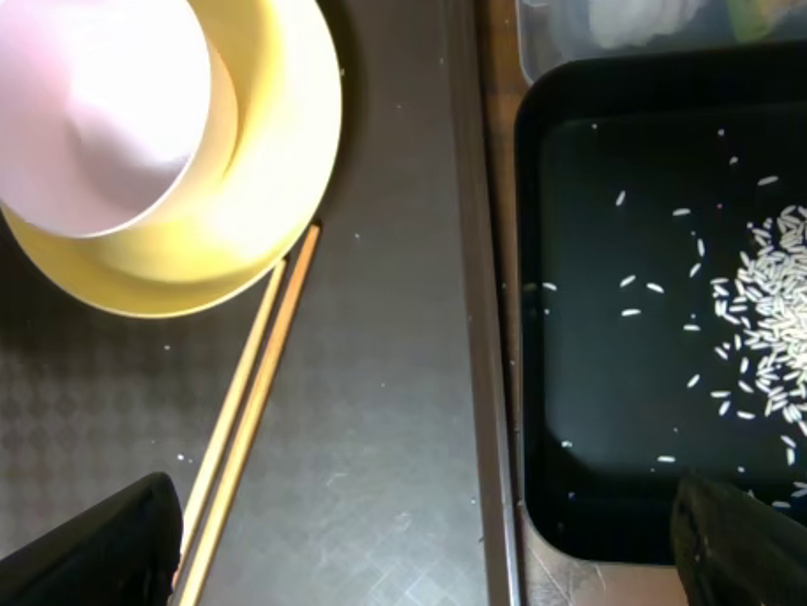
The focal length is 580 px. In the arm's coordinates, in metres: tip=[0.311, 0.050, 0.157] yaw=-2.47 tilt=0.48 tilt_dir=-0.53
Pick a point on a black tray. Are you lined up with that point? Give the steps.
Black tray: pixel (622, 119)
Where the gripper would land: (486, 396)
Gap right in the picture ≈ 0.058 m
Gap up in the picture ≈ 0.120 m
Picture right, in the arm's axes = (cos(yaw), sin(yaw)) = (cos(-2.47), sin(-2.47)) = (-0.783, -0.622)
Picture up, in the arm's axes = (-sin(yaw), cos(yaw)) = (0.622, -0.783)
Move = gap right × picture right + gap up × picture up = 0.058 × (-0.783, -0.622) + 0.120 × (0.622, -0.783) = (0.029, -0.130) m
Target = tip + move = (0.311, 0.050) + (0.029, -0.130) = (0.340, -0.080) m
Length of the move = √(0.029² + (-0.130)²) = 0.133 m
Lined up (within 0.02 m)? 0.133 ≥ 0.02, so no
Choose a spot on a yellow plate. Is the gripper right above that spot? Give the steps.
Yellow plate: pixel (156, 271)
Where the gripper would land: (486, 396)
Gap right in the picture ≈ -0.163 m
Gap up in the picture ≈ 0.058 m
Picture right, in the arm's axes = (cos(yaw), sin(yaw)) = (cos(-2.47), sin(-2.47)) = (-0.783, -0.622)
Picture up, in the arm's axes = (-sin(yaw), cos(yaw)) = (0.622, -0.783)
Move = gap right × picture right + gap up × picture up = -0.163 × (-0.783, -0.622) + 0.058 × (0.622, -0.783) = (0.164, 0.056) m
Target = tip + move = (0.311, 0.050) + (0.164, 0.056) = (0.475, 0.106) m
Length of the move = √(0.164² + 0.056²) = 0.173 m
Lined up (within 0.02 m)? 0.173 ≥ 0.02, so no
